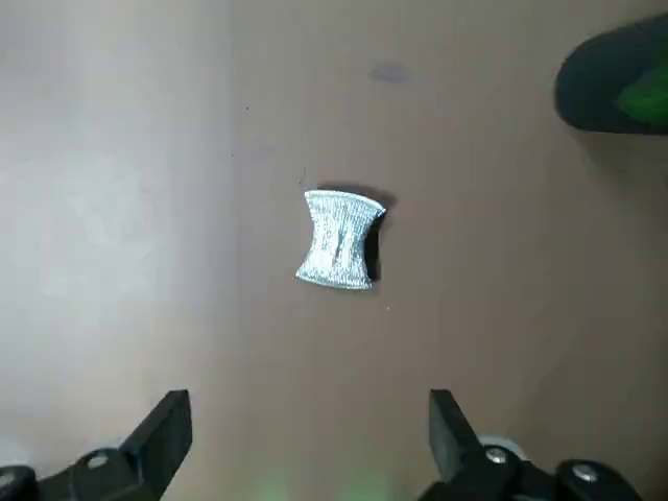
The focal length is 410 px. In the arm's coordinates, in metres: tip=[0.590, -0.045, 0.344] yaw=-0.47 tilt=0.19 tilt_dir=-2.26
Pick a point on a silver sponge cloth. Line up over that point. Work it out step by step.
Silver sponge cloth: at (341, 214)
Spot straight below the gripper: (340, 215)
Error right in the picture ≈ 0.001 m
Error up in the picture ≈ 0.000 m
Picture right, in the arm's axes = (cos(yaw), sin(yaw)) = (cos(-0.47), sin(-0.47)) = (0.892, -0.453)
Picture up, in the arm's axes = (-sin(yaw), cos(yaw)) = (0.453, 0.892)
Move = error right × picture right + error up × picture up = 0.001 × (0.892, -0.453) + 0.000 × (0.453, 0.892) = (0.001, 0.000) m
New position = tip + move = (0.590, -0.045) + (0.001, 0.000) = (0.591, -0.045) m
Length of the move = √(0.001² + 0.000²) = 0.001 m
Lined up before moving (within 0.02 m)? 0.001 < 0.02, so yes
